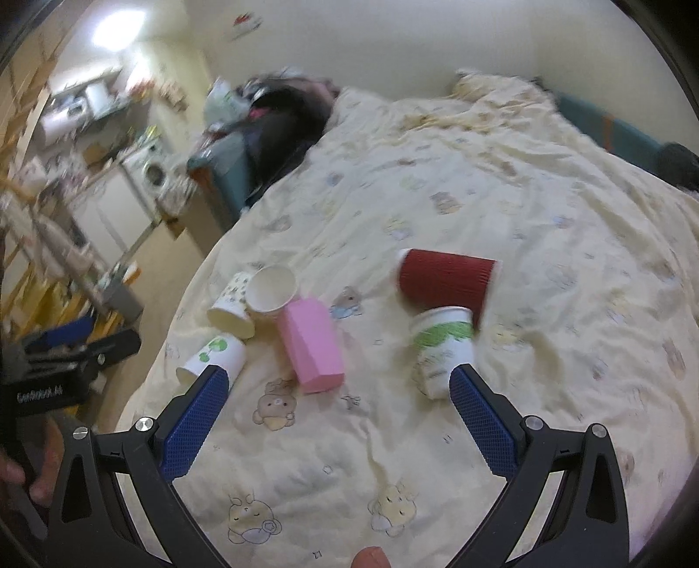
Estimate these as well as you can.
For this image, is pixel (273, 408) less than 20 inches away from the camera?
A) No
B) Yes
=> B
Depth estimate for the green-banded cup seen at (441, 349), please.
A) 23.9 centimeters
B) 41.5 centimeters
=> A
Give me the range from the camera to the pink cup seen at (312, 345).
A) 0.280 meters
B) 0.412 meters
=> A
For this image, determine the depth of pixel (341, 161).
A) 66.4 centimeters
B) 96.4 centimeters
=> A
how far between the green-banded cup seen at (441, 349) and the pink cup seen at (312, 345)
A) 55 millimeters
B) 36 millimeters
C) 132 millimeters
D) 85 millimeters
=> C
